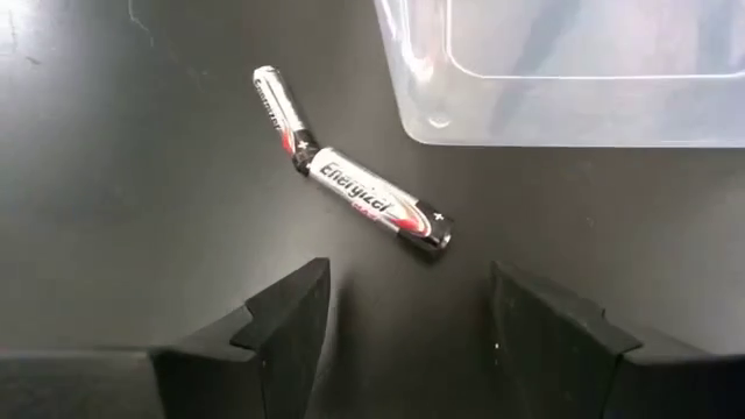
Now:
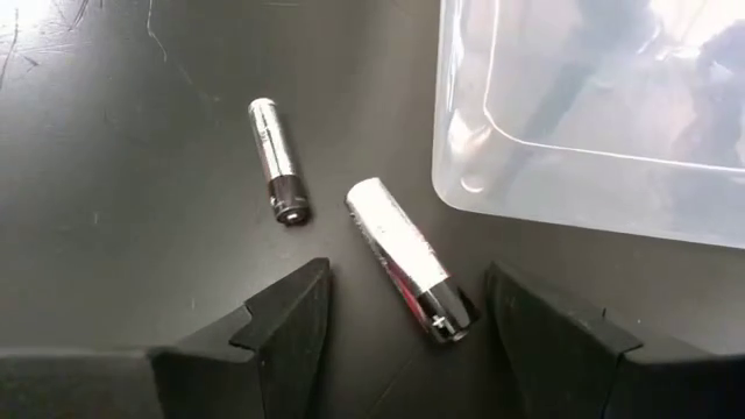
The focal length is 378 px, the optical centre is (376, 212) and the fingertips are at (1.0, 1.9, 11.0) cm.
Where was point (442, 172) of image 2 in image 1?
[409, 114]
